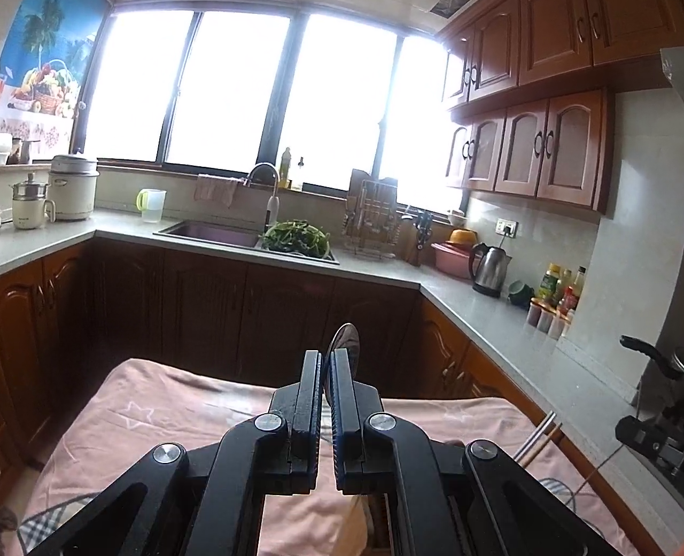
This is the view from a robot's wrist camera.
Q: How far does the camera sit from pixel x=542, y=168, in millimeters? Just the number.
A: 1016
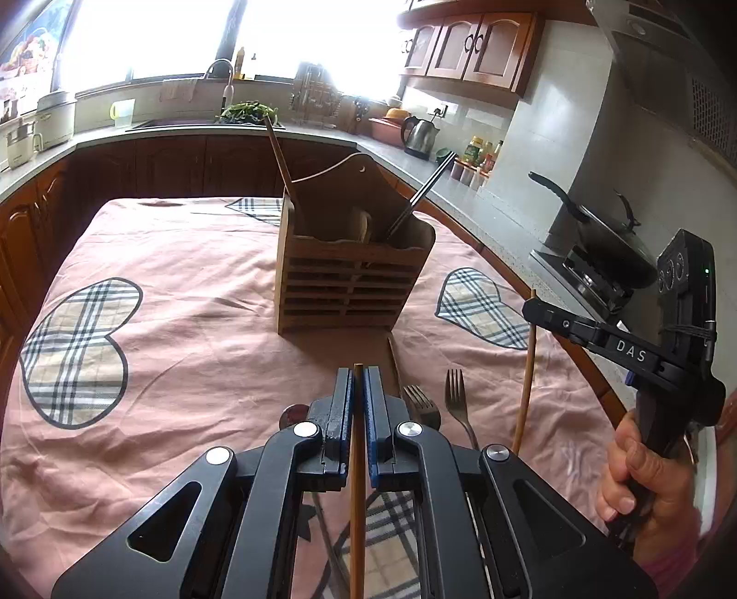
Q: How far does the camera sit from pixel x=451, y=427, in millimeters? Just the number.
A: 253
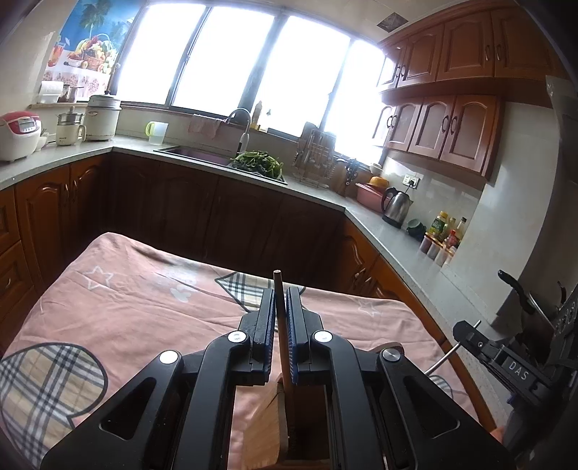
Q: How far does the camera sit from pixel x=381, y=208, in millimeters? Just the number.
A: 1329
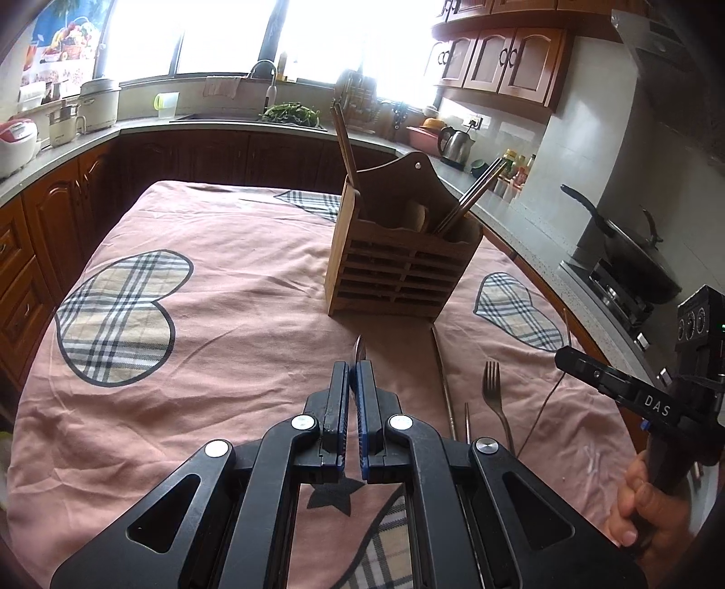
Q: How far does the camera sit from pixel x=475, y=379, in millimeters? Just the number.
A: 281
